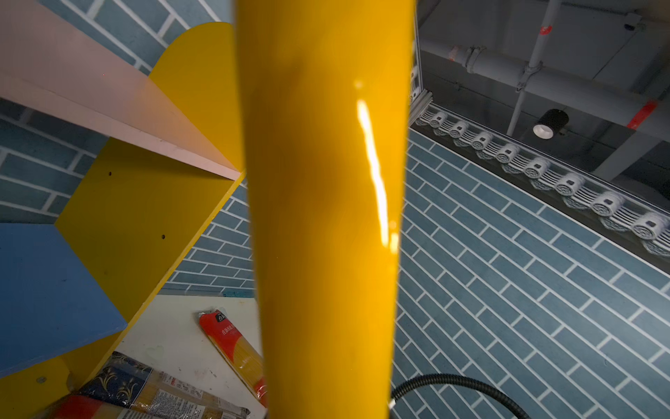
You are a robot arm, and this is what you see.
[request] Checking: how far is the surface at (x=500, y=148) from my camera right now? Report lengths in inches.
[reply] The camera is 26.9in from the surface at (x=500, y=148).
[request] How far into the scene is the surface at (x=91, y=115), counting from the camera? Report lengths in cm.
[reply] The camera is 14.8cm from the surface at (x=91, y=115).
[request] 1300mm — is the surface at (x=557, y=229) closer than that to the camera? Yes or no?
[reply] yes
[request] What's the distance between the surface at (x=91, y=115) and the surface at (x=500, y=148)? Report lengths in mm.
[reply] My estimate is 861mm.
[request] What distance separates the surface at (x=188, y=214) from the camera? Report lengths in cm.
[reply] It's 32.2cm away.
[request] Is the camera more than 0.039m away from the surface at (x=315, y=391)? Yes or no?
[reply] yes
